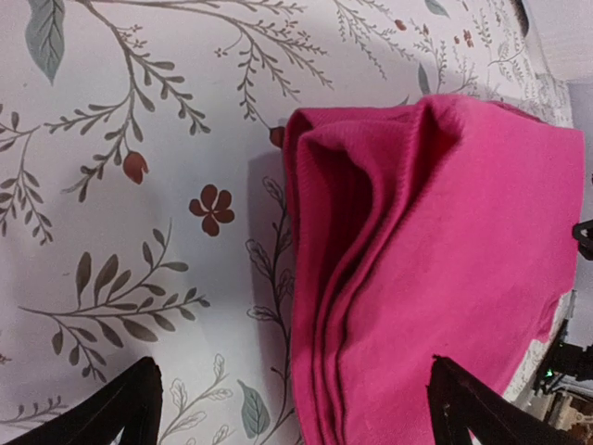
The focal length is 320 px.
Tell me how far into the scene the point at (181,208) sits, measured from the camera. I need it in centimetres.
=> 10 cm or so.
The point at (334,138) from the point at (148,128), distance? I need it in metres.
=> Approximately 0.06 m.
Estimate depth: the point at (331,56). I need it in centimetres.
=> 13 cm from the camera.
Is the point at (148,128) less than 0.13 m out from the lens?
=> yes
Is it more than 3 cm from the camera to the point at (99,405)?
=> yes
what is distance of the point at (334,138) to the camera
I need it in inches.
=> The depth is 4 in.
